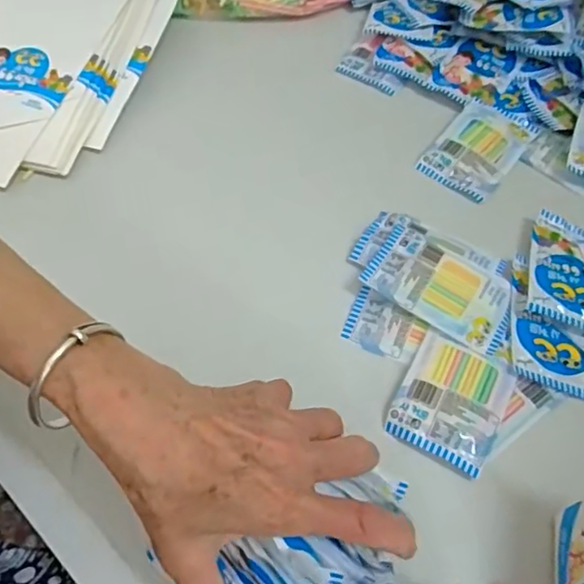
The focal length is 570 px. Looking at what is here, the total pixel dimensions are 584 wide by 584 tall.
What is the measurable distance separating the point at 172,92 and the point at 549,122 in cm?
38.8

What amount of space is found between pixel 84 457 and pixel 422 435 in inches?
8.18

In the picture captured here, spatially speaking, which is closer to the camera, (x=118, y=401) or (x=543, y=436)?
(x=118, y=401)

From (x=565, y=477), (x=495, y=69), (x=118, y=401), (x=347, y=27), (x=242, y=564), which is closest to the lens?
(x=118, y=401)

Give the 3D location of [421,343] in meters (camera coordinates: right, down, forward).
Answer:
(0.089, 0.035, 0.394)

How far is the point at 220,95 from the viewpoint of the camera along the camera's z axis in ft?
2.106

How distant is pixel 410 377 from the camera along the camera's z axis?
378mm

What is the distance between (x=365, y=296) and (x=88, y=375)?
0.225 metres

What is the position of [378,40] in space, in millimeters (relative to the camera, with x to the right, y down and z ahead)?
(86, -249, 568)

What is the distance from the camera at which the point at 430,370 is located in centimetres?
37.7

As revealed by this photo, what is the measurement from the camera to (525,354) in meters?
0.387

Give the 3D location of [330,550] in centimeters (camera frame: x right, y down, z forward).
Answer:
(1.8, 12.1, 26.9)

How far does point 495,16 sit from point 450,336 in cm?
33.9

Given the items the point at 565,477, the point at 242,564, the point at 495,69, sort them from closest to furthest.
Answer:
the point at 242,564, the point at 565,477, the point at 495,69

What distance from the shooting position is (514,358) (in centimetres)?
38.5

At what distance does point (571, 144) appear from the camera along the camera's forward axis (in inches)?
19.32

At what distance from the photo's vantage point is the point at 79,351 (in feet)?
0.812

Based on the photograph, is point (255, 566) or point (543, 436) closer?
point (255, 566)

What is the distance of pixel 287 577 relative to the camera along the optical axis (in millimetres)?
268

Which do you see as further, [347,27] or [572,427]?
[347,27]

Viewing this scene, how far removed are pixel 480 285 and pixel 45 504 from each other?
316mm

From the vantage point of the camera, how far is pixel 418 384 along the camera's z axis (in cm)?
37.3

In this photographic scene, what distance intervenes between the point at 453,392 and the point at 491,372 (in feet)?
0.103
